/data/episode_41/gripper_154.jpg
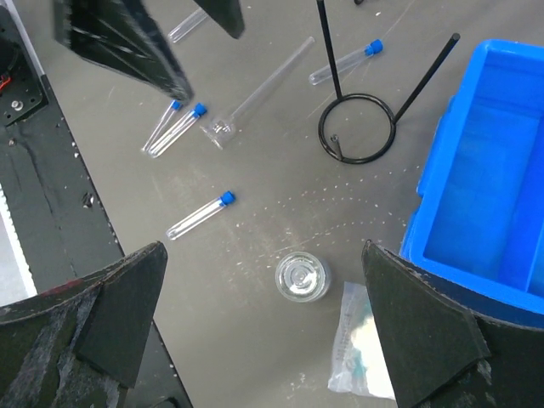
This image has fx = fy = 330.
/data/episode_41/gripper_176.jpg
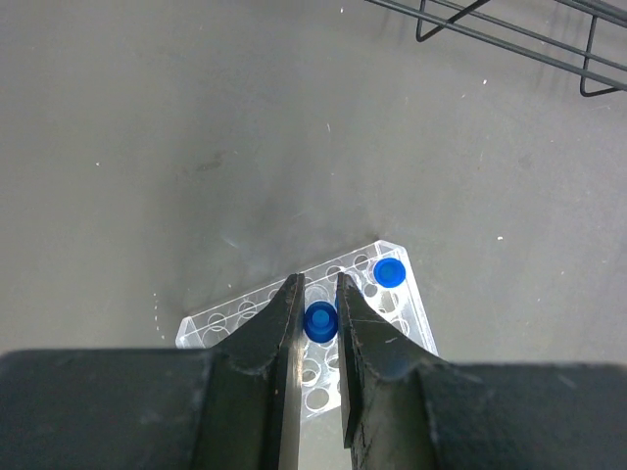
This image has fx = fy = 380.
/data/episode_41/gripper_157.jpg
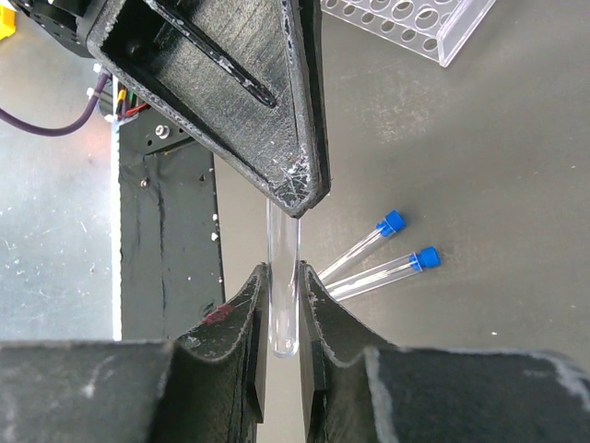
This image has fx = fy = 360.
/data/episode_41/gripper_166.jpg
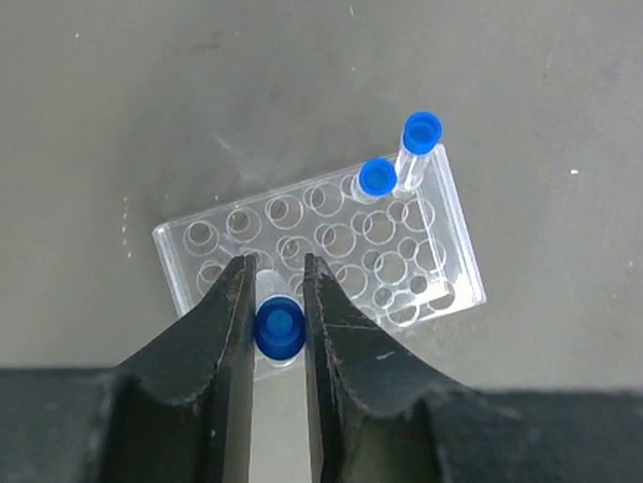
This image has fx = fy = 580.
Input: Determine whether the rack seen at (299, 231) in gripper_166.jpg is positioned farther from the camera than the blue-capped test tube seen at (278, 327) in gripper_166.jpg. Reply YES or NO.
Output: YES.
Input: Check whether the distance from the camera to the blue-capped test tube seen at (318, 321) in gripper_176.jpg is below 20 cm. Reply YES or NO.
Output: YES.
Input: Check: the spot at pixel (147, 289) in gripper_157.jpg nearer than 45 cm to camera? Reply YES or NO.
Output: YES.
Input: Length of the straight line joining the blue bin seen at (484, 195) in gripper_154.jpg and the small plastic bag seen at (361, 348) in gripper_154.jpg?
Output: 18.9 cm.
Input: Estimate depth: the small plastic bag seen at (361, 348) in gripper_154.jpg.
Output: 30.3 cm.
